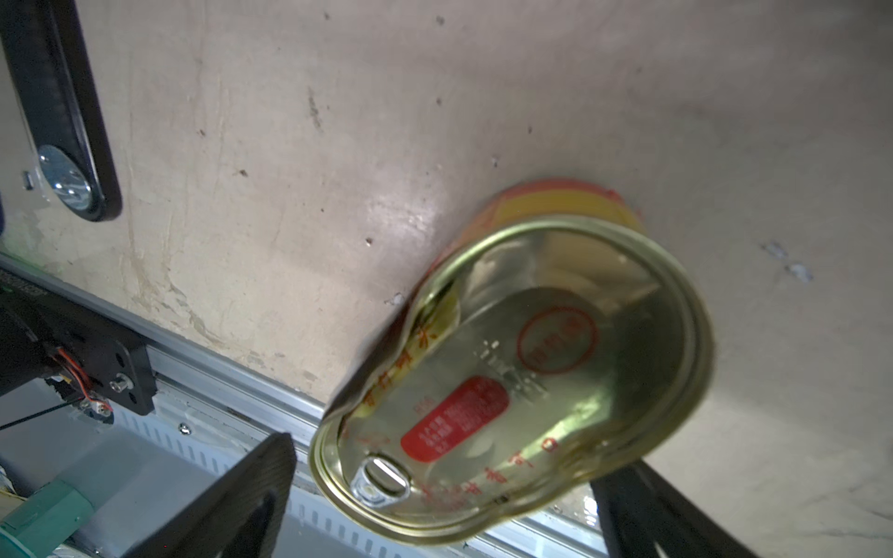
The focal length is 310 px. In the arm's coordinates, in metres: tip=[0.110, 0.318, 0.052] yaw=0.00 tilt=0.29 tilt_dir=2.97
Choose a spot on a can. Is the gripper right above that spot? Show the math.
Can: pixel (537, 367)
Spot straight below the gripper: (445, 448)
Error right in the image ≈ 0.023 m
Error up in the image ≈ 0.035 m
Image right, in the arm's axes = (cos(yaw), sin(yaw)) = (cos(0.00), sin(0.00)) = (1.000, 0.000)
Image up, in the arm's axes = (-sin(yaw), cos(yaw)) = (0.000, 1.000)
Move = error right × image right + error up × image up = 0.023 × (1.000, 0.000) + 0.035 × (0.000, 1.000) = (0.023, 0.035) m
Target = tip + move = (0.110, 0.318) + (0.023, 0.035) = (0.133, 0.353) m
Distance to move = √(0.023² + 0.035²) = 0.042 m
Lined up (within 0.02 m)? 0.042 ≥ 0.02, so no
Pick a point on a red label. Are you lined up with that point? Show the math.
Red label: pixel (476, 403)
Spot straight below the gripper: (445, 448)
Error right in the image ≈ 0.009 m
Error up in the image ≈ 0.020 m
Image right, in the arm's axes = (cos(yaw), sin(yaw)) = (cos(0.00), sin(0.00)) = (1.000, 0.000)
Image up, in the arm's axes = (-sin(yaw), cos(yaw)) = (0.000, 1.000)
Move = error right × image right + error up × image up = 0.009 × (1.000, 0.000) + 0.020 × (0.000, 1.000) = (0.009, 0.020) m
Target = tip + move = (0.110, 0.318) + (0.009, 0.020) = (0.119, 0.338) m
Distance to move = √(0.009² + 0.020²) = 0.022 m
Lined up (within 0.02 m)? 0.022 ≥ 0.02, so no
